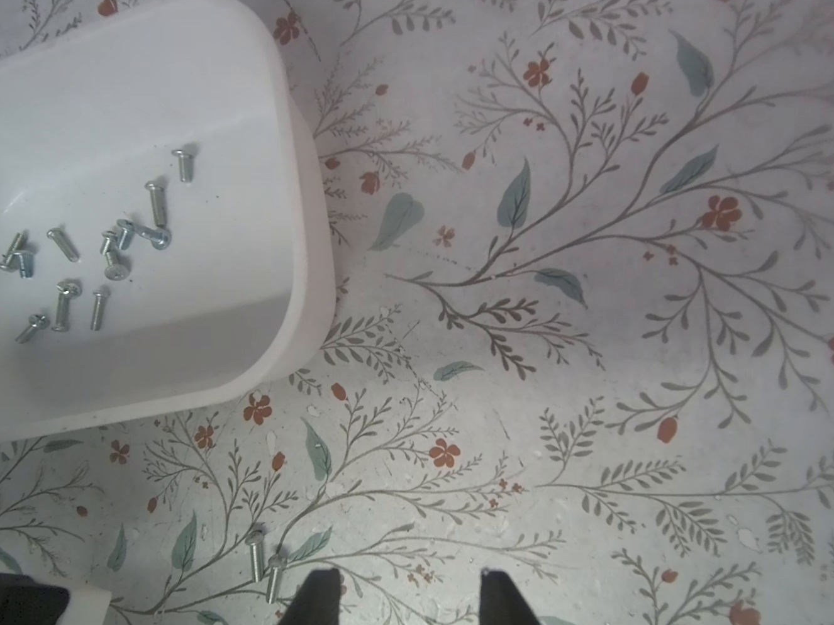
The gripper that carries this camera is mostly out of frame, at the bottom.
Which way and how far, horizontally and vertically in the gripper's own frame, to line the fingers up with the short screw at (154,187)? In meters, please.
It's 0.147 m to the left and 0.061 m up in the gripper's frame.
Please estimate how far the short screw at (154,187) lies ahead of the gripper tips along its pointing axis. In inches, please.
About 7.6 in, forward only.
